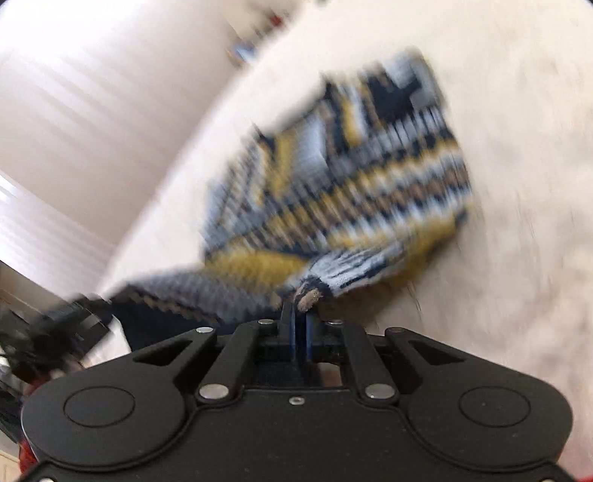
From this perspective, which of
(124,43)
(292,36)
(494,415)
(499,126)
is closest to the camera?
(494,415)

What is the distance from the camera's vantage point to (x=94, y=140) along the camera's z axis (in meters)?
1.14

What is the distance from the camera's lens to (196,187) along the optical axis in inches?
22.95

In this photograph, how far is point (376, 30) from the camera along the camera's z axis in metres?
0.41

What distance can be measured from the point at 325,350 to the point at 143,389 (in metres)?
0.06

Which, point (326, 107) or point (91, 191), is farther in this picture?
point (91, 191)

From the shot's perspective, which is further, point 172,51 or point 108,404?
point 172,51

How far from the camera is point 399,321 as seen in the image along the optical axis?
0.544 feet

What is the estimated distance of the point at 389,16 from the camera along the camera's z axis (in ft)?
1.32

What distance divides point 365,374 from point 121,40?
5.942ft

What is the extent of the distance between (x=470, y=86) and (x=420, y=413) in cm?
29.0

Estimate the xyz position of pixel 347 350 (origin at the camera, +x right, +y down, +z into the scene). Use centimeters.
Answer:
(1.5, 3.2, 7.7)

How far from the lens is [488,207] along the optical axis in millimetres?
149

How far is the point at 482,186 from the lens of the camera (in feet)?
0.52

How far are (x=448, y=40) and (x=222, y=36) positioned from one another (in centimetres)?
155.5

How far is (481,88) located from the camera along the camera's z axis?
0.20 meters

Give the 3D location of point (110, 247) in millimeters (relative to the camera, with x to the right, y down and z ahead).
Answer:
(-1013, 26, 1297)
